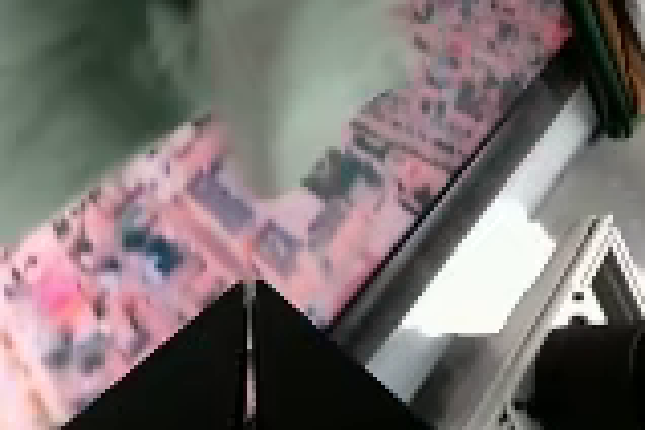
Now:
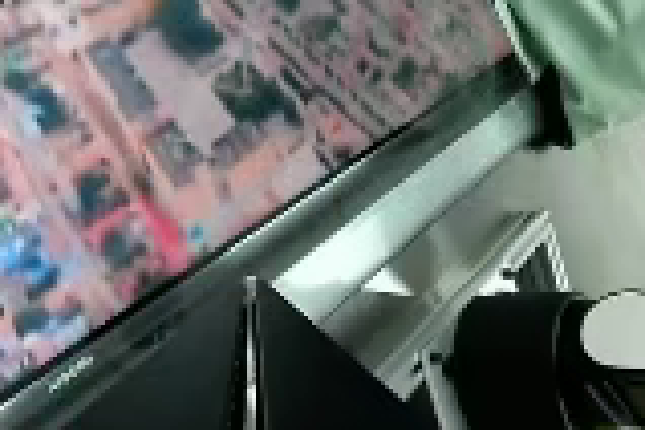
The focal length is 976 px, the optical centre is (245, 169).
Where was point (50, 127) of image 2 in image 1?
[170, 268]
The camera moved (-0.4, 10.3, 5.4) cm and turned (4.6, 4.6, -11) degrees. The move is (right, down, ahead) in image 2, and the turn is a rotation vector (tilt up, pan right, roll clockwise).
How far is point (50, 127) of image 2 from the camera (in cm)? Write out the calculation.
In image 1: (170, 268)
Lens distortion: small
With the camera's turn undone = (170, 268) rotated by (-4.6, -4.6, 11) degrees = (64, 325)
Disparity in y = 325 - 127 = 198 px
Pixels from centre = 325 - 169 = 156 px
Depth = (focal length * move down - pixels from centre * move ahead) / disparity = (976 * 10.3 - 156 * 5.4) / 198 = (10052.8 - 842.4) / 198 = 9210.4 / 198 = 46.5 cm
